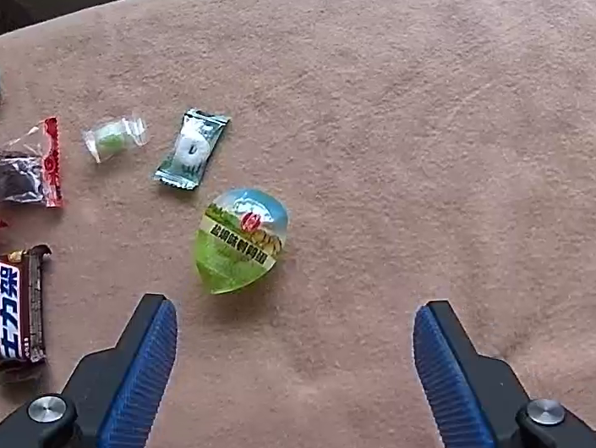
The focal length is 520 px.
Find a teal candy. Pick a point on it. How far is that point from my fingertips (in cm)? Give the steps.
Where the fingertips would meet: pixel (294, 320), depth ~ 12.9 cm
Teal candy: pixel (192, 146), depth ~ 27.5 cm
Ahead = object depth - fingertip depth = 27.5 - 12.9 = 14.6 cm
Right of the fingertips ~ -5.3 cm
Down from the fingertips ~ -5.2 cm
Distance = sqrt(ahead**2 + right**2 + down**2) = sqrt(14.6**2 + (-5.3)**2 + (-5.2)**2) = 16.4 cm
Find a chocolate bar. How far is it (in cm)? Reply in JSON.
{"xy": [19, 314], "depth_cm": 24.4}
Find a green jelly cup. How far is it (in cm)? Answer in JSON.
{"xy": [239, 246], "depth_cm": 23.3}
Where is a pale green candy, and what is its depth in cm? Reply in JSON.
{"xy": [114, 137], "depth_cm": 28.2}
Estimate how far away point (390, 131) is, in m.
0.259
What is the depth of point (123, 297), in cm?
25.6
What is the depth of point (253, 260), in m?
0.232
